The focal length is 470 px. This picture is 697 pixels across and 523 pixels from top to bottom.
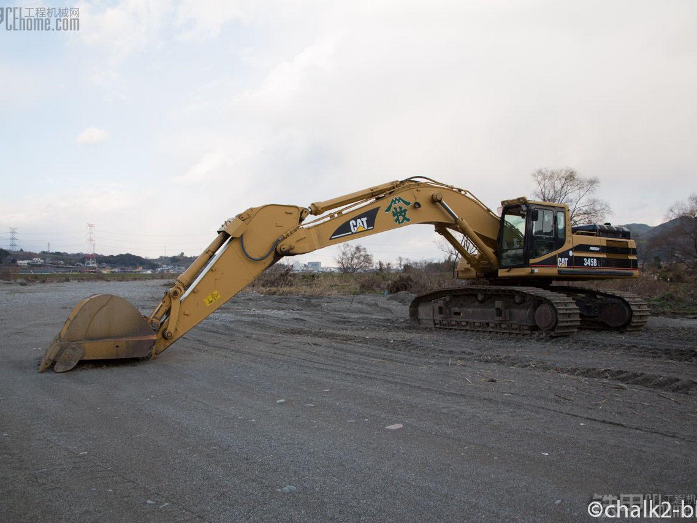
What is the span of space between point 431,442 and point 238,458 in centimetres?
160

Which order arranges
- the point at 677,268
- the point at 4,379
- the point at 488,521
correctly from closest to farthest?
the point at 488,521 < the point at 4,379 < the point at 677,268

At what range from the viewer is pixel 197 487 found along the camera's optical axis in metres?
3.23

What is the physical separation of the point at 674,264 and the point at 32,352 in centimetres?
3641

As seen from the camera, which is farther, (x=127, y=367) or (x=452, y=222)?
(x=452, y=222)

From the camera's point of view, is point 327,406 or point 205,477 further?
point 327,406

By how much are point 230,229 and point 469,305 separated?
6097 mm

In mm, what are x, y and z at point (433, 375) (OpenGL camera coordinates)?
(1162, -1561, -6490)

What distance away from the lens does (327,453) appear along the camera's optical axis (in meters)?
3.82

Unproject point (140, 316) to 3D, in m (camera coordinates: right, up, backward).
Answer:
(-3.29, -0.86, -7.40)

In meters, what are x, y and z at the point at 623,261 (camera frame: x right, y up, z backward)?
(6.51, 0.00, -11.31)

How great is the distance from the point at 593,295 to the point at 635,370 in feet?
16.8

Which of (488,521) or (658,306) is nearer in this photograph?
(488,521)

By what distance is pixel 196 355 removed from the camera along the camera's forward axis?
8.30 metres

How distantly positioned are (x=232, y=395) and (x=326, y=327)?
6.63m

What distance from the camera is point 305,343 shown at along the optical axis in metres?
9.40

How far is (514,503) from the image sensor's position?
301 cm

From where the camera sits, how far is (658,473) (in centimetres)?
343

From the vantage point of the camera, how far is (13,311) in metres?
16.0

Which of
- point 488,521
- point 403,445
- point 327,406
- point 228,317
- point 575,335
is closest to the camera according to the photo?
point 488,521

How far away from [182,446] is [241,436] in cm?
50

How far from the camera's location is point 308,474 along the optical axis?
3.42 meters

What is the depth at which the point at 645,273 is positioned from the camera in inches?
982
